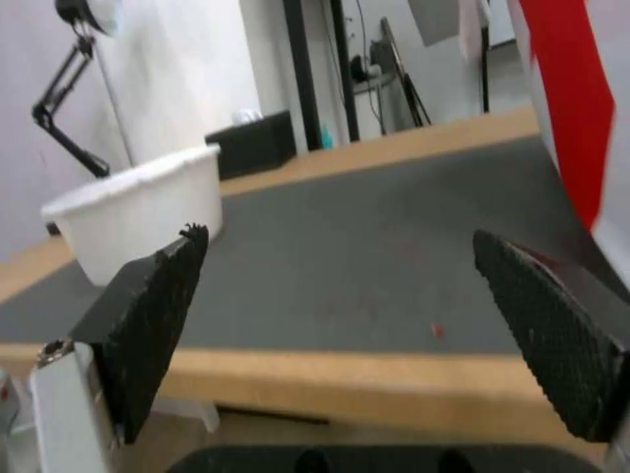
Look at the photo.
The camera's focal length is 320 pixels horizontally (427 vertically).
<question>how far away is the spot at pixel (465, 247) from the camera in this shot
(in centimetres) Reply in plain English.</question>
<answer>The spot at pixel (465, 247) has a depth from the camera of 30.9 cm.</answer>
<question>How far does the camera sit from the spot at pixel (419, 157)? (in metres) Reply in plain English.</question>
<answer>The spot at pixel (419, 157) has a depth from the camera of 0.575 m.</answer>
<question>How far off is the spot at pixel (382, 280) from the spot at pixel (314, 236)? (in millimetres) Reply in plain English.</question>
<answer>The distance from the spot at pixel (314, 236) to the spot at pixel (382, 280) is 136 mm.</answer>
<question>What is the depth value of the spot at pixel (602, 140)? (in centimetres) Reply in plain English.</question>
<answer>The distance between the lens and the spot at pixel (602, 140) is 19.1 cm.</answer>
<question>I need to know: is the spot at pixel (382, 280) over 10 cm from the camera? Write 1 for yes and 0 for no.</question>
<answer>1</answer>
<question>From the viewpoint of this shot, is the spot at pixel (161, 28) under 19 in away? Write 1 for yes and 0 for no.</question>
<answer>0</answer>
